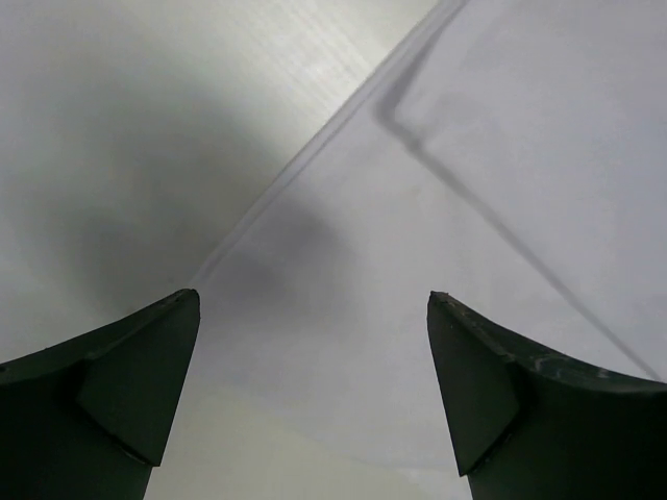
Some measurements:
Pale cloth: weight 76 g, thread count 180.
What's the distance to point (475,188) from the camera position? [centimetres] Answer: 22.4 cm
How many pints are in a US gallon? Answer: There are 8 US pints in a US gallon.
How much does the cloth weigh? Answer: The cloth weighs 76 g.
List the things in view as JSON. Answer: ["pale cloth", "light surface", "left gripper finger", "right gripper finger"]
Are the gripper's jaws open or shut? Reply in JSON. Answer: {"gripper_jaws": "open"}
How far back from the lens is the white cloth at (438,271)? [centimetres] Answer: 24.0 cm
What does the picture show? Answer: A robot gripper's two dark fingers are held over a pale, plain cloth with a crease or fold in it, lying on a light surface.
